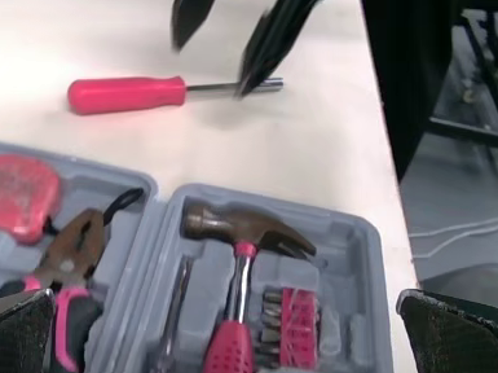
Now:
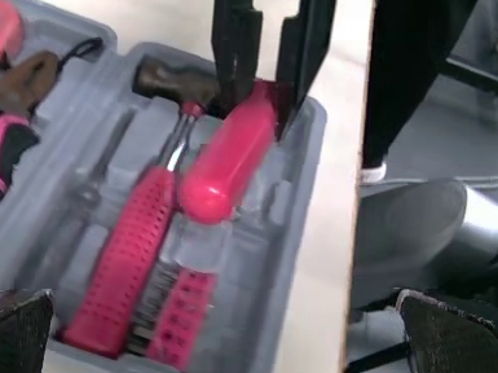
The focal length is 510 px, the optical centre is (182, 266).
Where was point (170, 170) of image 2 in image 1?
[240, 321]
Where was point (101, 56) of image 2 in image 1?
[146, 206]
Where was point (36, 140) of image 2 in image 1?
[100, 310]
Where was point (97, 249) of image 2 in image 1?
out of view
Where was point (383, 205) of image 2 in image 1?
hidden
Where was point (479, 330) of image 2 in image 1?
on the gripper
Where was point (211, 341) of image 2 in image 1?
out of view
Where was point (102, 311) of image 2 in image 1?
out of view
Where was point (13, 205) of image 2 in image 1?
out of view
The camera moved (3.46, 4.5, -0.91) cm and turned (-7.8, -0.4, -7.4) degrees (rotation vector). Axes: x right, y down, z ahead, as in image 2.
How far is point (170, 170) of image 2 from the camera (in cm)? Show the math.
Match in image 1: (240, 321)
Lens distortion: small
Without the rotation = (240, 321) rotated by (7.8, 0.4, 7.4) degrees = (240, 259)
Disparity in y = 259 - 170 = 89 px
Pixels from centre = 259 - 266 = -7 px
Depth = (focal length · move down - pixels from centre · move ahead) / disparity = (510 · 4.5 - (-7) · (-0.91)) / 89 = (2295 - 6.37) / 89 = 2288.63 / 89 = 25.7 cm
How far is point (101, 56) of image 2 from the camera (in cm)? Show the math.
Match in image 1: (146, 206)
Lens distortion: small
Without the rotation = (146, 206) rotated by (7.8, 0.4, 7.4) degrees = (161, 130)
Disparity in y = 130 - 56 = 74 px
Pixels from centre = 130 - 266 = -136 px
Depth = (focal length · move down - pixels from centre · move ahead) / disparity = (510 · 4.5 - (-136) · (-0.91)) / 74 = (2295 - 123.76) / 74 = 2171.24 / 74 = 29.3 cm
